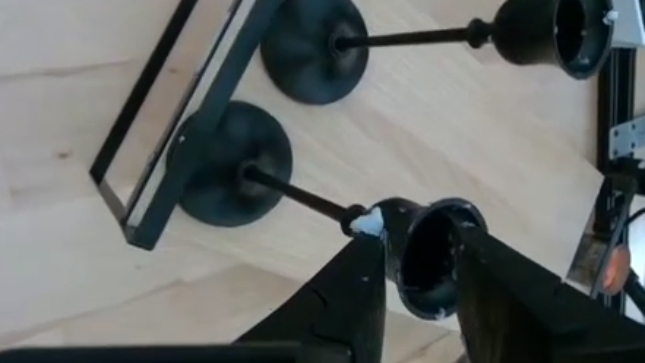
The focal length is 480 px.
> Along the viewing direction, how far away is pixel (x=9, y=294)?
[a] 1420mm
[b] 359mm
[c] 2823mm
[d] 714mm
[b] 359mm
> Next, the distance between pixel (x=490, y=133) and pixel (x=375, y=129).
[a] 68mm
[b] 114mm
[b] 114mm
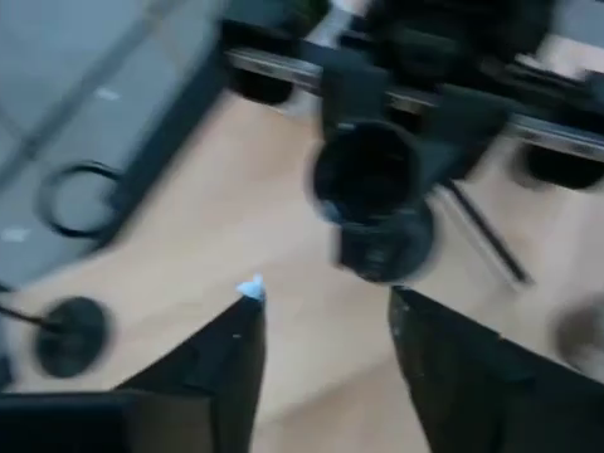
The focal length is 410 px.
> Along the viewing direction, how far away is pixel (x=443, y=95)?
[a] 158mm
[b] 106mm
[a] 158mm
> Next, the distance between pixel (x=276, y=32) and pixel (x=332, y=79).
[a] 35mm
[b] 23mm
[a] 35mm
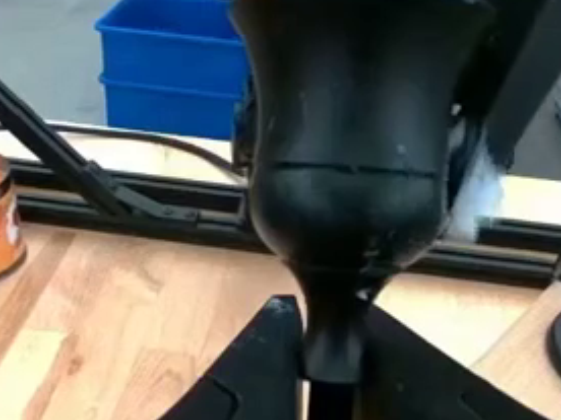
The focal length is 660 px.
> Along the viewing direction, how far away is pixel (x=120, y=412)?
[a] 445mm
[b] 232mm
[a] 445mm
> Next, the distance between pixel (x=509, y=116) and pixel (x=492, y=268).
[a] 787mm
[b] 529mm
[b] 529mm
